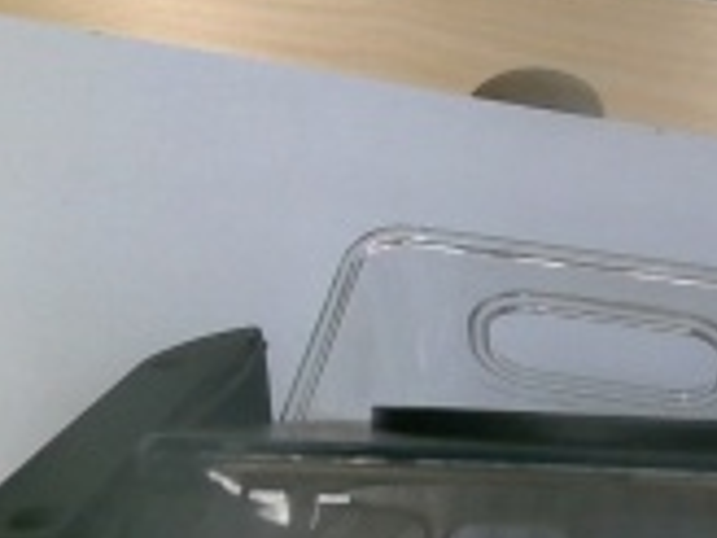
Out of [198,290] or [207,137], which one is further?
[207,137]

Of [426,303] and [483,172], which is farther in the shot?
[483,172]

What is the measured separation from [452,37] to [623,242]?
14.0 cm

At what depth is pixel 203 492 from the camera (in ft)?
0.266

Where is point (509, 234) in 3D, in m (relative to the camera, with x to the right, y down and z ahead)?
(0.044, -0.010, 0.275)

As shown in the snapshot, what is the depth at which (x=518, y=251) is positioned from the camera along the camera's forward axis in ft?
0.579

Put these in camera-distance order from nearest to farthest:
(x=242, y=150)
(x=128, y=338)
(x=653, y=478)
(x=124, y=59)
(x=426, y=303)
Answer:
(x=653, y=478)
(x=426, y=303)
(x=128, y=338)
(x=242, y=150)
(x=124, y=59)

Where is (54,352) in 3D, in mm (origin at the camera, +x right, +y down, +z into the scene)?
(-79, 23, 275)

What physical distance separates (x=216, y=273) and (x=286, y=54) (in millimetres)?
126

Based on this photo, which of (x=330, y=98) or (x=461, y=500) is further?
(x=330, y=98)

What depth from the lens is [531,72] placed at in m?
0.354

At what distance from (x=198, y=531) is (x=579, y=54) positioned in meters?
0.310

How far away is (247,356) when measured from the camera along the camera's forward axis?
108 mm

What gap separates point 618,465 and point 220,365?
0.145 feet

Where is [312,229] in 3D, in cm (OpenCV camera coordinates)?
(-1.2, -1.1, 28.9)

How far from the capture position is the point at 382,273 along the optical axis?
0.186 m

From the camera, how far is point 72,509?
0.249 feet

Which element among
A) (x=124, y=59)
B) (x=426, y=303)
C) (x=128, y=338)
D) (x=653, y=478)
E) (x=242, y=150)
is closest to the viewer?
(x=653, y=478)

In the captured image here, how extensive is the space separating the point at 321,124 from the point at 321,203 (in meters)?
0.034

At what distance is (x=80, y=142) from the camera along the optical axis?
32.6cm

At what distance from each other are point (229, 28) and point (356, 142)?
0.362 ft

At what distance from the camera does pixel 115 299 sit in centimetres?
28.4

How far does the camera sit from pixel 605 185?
0.282 m
